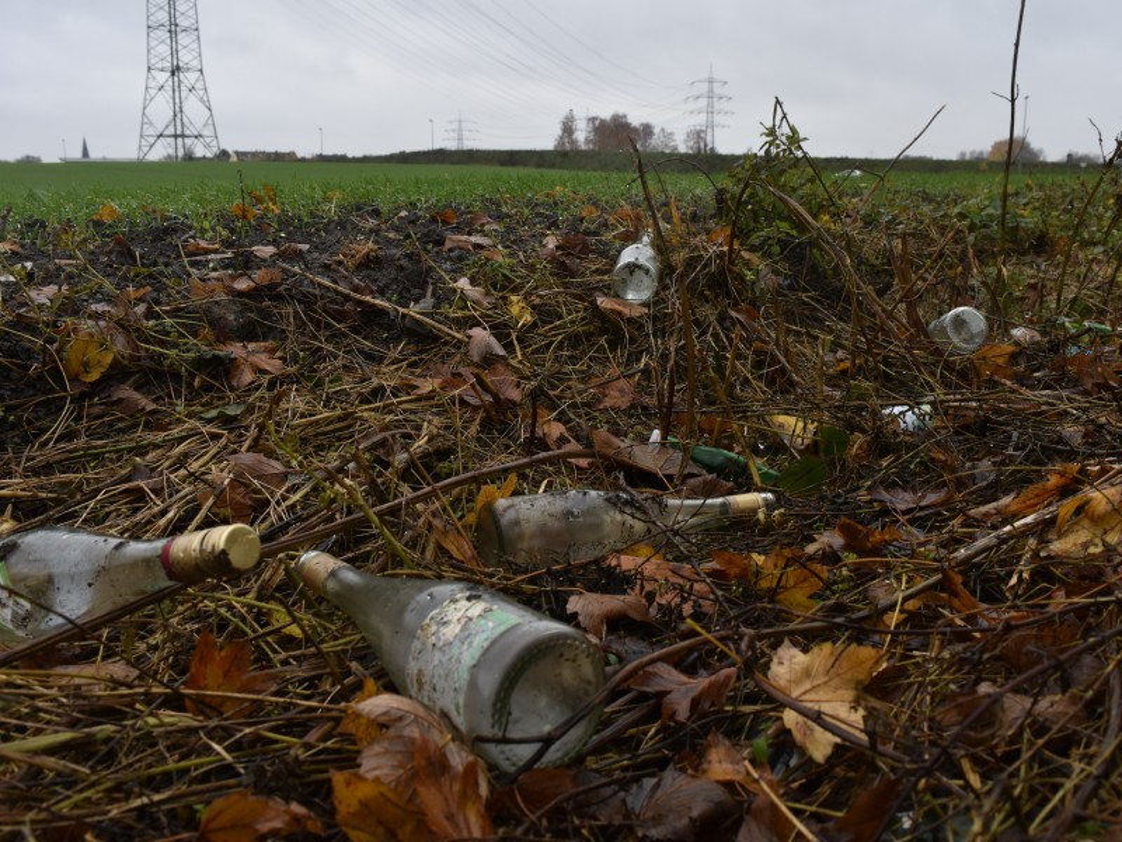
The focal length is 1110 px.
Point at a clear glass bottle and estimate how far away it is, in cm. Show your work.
Position in the image: (473, 658)
Edges: (302, 560), (593, 726)
Apparent span = √((593 − 302)² + (726 − 560)²) = 335 px
True span ≈ 20.0 cm
Distance from the camera = focal length × true span ÷ apparent span = 1110 × 20.0 ÷ 335 = 66.3 cm
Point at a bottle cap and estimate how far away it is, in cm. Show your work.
Position in the image: (212, 553)
Edges: (164, 563), (260, 543)
Apparent span = √((260 − 164)² + (563 − 543)²) = 98 px
True span ≈ 6.2 cm
Distance from the camera = focal length × true span ÷ apparent span = 1110 × 6.2 ÷ 98 = 70.2 cm
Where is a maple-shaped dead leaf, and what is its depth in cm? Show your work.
Position in the image: (823, 691)
Edges: (812, 757), (830, 643)
Apparent span = √((830 − 812)² + (757 − 643)²) = 115 px
True span ≈ 7.2 cm
Distance from the camera = focal length × true span ÷ apparent span = 1110 × 7.2 ÷ 115 = 69.5 cm
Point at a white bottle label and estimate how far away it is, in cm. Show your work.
Position in the image: (452, 651)
Edges: (425, 703), (480, 597)
Apparent span = √((480 − 425)² + (703 − 597)²) = 119 px
True span ≈ 7.2 cm
Distance from the camera = focal length × true span ÷ apparent span = 1110 × 7.2 ÷ 119 = 67.2 cm
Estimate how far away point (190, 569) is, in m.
0.724
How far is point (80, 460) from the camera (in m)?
1.157
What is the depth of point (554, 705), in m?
0.667
